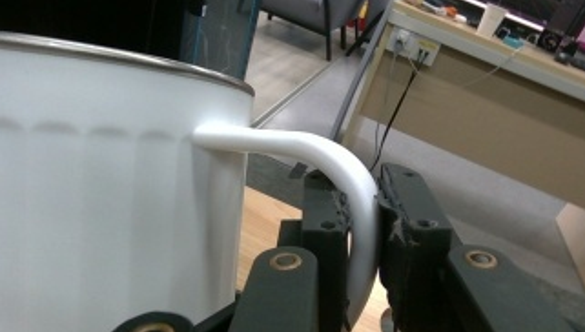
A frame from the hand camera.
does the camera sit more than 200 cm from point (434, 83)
No.
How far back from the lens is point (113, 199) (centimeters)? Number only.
10.6
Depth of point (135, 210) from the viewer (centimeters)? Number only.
10.0
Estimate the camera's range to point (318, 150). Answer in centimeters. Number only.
9.6
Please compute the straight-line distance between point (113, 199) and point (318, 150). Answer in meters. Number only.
0.055
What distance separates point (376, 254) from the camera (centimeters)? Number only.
9.0
